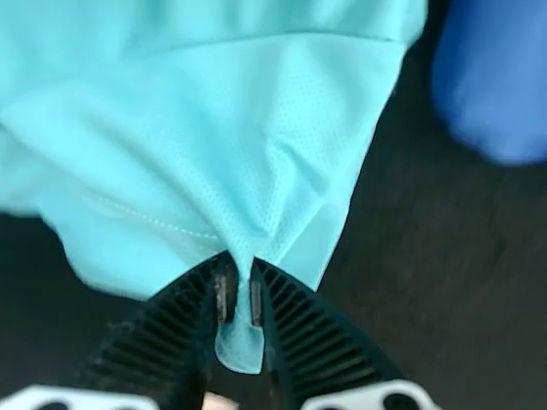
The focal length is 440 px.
### Give me the depth of point 468,93.
[A] 51.9 cm
[B] 34.7 cm
[C] 15.4 cm
[D] 23.1 cm
C

### Find the distance between point 401,190 and the camera.
[A] 6.7 cm
[B] 20.6 cm
[C] 9.7 cm
[D] 14.2 cm
B

### Note to self: check how much farther point 442,282 is from the camera than the blue shirt at 507,67.
[A] 4.4 cm
[B] 8.3 cm
B

### Estimate the camera's range to point 355,287.
[A] 50.9 cm
[B] 23.3 cm
B

### What depth does the camera see point 501,131 at?
[A] 7.2 cm
[B] 15.7 cm
B

### What's the additional depth of point 544,359 compared with point 532,152?
[A] 9.5 cm
[B] 16.9 cm
[C] 30.0 cm
[D] 5.3 cm
A

